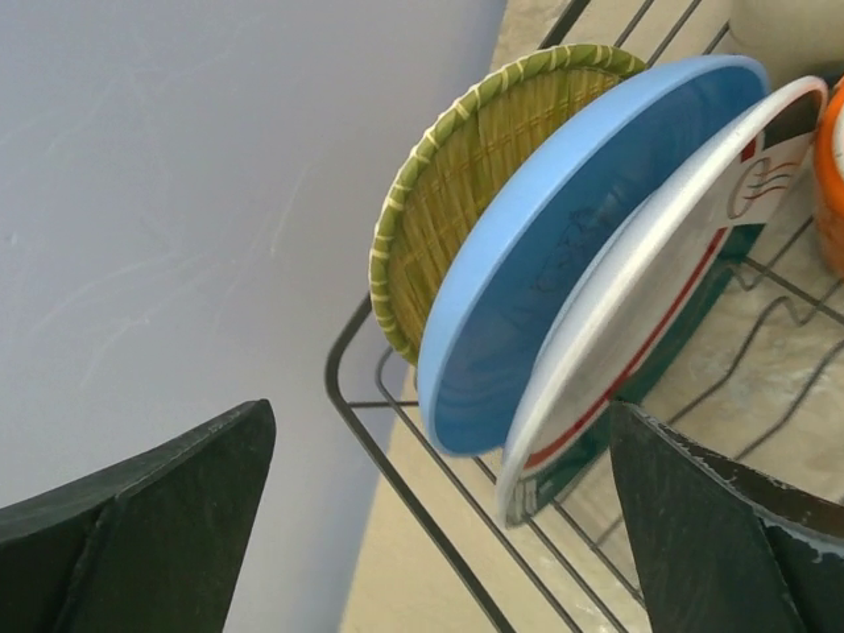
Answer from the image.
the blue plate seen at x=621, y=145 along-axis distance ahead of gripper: 70 mm
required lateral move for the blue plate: right
